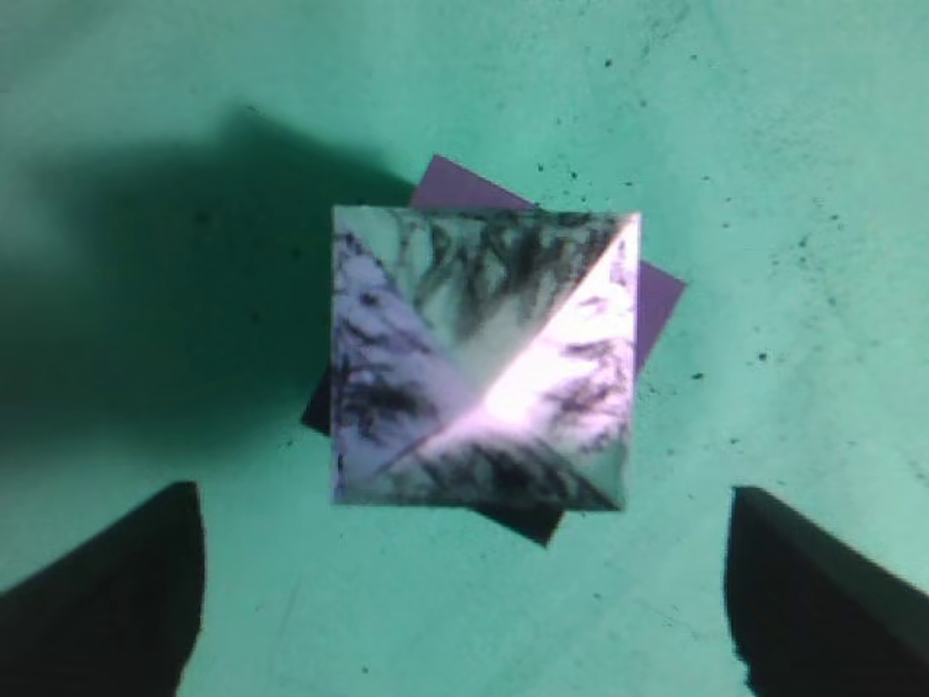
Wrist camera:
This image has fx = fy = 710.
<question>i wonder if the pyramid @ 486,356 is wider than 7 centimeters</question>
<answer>No.</answer>
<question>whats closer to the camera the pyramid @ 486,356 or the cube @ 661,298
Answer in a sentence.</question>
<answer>Between the cube @ 661,298 and the pyramid @ 486,356, the nearer to the camera turns out to be the pyramid.</answer>
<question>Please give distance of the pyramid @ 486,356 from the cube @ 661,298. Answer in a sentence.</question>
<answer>A straight line from the pyramid @ 486,356 to the cube @ 661,298 would be 4.8 centimeters long.</answer>
